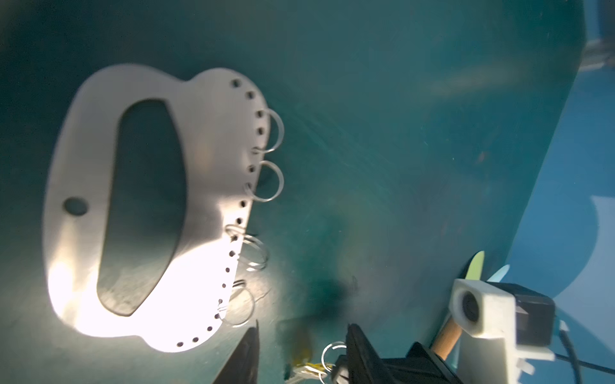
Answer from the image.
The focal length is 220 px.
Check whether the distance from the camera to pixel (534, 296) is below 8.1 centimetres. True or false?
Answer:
false
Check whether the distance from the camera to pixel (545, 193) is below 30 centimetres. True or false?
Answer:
false
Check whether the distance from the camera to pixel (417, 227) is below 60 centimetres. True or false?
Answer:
true
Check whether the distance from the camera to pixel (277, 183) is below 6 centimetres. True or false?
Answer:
false
